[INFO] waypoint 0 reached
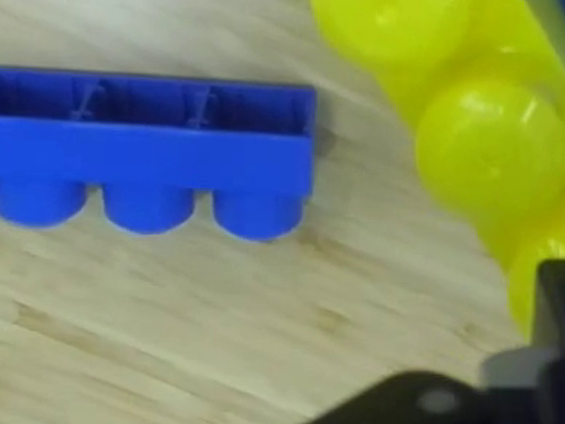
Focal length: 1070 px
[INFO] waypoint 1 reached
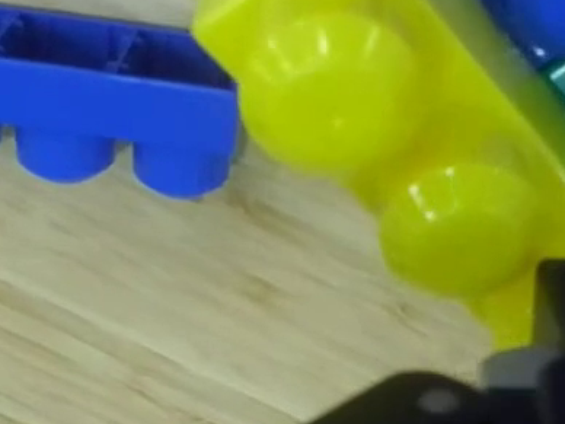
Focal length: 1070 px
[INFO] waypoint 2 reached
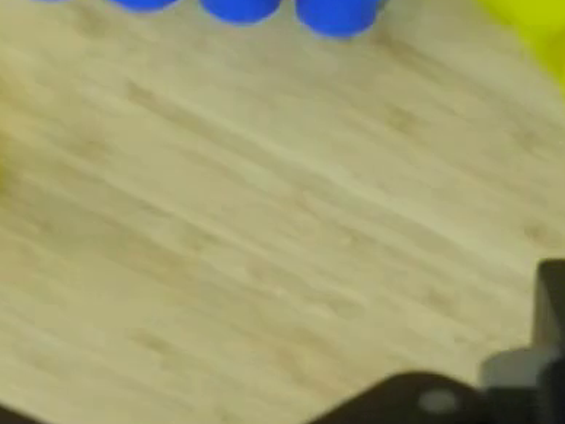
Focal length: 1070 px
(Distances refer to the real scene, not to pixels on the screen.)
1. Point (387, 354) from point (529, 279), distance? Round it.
0.08 m.
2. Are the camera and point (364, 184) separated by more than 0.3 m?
Yes.
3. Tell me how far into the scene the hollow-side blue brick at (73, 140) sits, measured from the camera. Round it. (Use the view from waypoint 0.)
0.31 m.
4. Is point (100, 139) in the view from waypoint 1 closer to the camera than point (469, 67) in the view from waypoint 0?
No.
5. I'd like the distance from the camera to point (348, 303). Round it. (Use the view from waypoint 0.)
0.35 m.
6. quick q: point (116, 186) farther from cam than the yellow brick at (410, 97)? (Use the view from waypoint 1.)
Yes.
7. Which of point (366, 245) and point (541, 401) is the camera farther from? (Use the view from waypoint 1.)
Point (366, 245).
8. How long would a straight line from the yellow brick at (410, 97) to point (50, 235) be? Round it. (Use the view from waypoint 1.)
0.21 m.
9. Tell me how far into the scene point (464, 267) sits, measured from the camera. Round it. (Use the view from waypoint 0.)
0.34 m.
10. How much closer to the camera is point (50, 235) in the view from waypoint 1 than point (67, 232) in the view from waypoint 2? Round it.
0.11 m.
